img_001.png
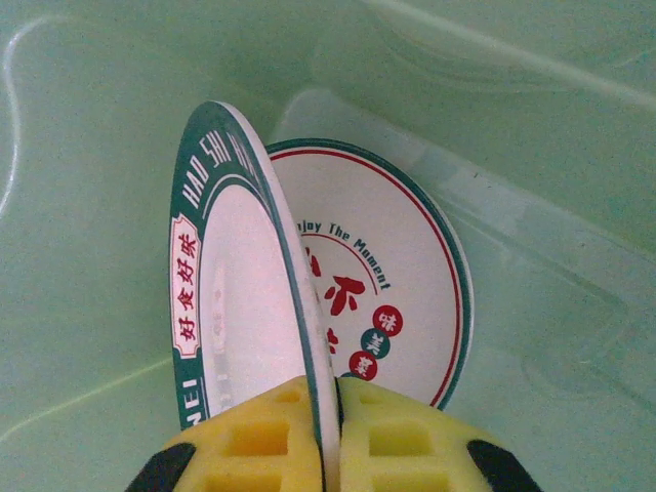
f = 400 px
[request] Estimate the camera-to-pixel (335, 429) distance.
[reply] I'd say 6.6 cm.
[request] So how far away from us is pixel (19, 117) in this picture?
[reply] Its depth is about 15.4 cm.
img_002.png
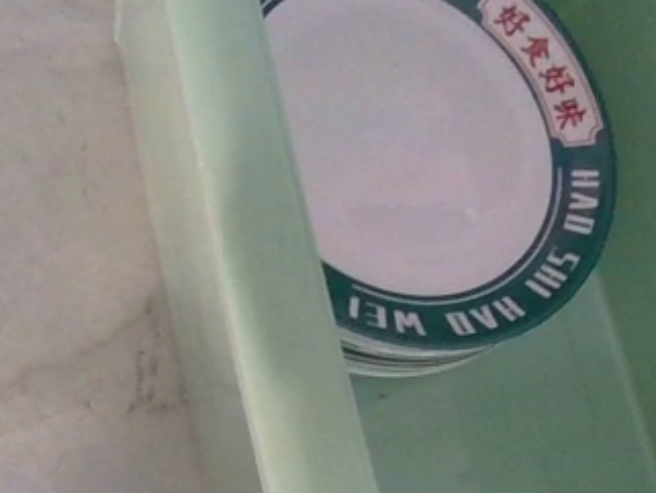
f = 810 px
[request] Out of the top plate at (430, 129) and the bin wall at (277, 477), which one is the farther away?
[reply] The top plate, I'd say.
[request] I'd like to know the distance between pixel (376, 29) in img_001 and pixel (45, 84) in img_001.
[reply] I'd say 17.4 cm.
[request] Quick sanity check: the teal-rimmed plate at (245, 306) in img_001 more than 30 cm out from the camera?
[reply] no
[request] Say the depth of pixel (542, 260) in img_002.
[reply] Around 30.5 cm.
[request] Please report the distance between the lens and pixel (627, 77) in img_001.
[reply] Looks like 18.3 cm.
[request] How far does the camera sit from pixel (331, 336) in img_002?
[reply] Estimated at 11.7 cm.
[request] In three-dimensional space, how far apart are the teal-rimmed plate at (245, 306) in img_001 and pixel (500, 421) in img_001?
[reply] 14.9 cm
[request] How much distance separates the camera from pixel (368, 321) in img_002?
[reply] Somewhere near 26.8 cm.
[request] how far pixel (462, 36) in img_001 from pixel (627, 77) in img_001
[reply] approx 8.1 cm
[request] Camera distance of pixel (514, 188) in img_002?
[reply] Roughly 32.5 cm.
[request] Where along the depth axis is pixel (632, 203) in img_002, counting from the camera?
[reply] 35.6 cm or so.
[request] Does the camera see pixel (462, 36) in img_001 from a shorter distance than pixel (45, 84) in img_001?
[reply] no
